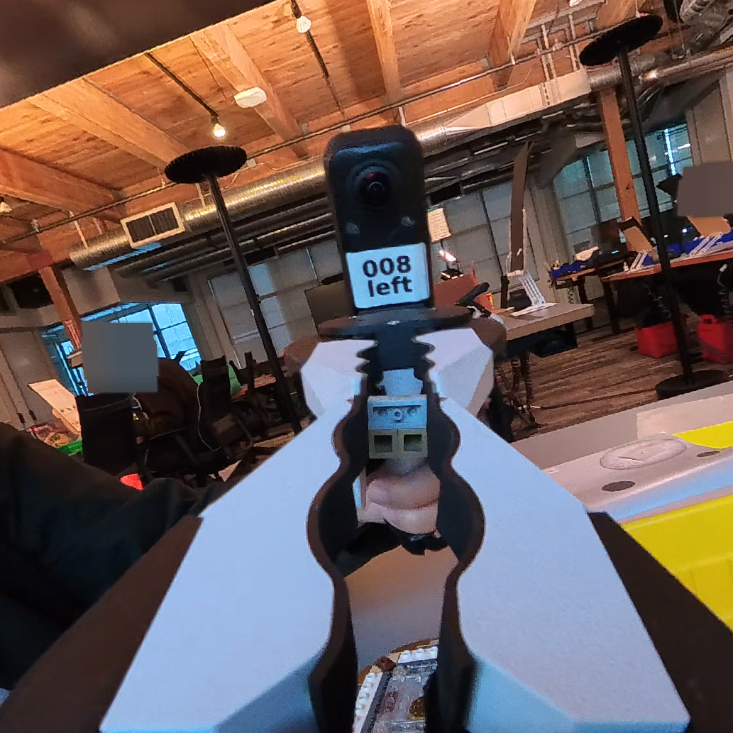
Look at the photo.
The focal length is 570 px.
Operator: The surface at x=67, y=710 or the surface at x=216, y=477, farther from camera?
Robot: The surface at x=216, y=477.
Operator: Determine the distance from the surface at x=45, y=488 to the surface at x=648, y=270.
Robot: Looks like 4.308 m.
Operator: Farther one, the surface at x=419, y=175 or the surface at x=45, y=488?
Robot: Looks like the surface at x=45, y=488.
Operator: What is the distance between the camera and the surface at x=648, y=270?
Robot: The camera is 4.061 m from the surface at x=648, y=270.
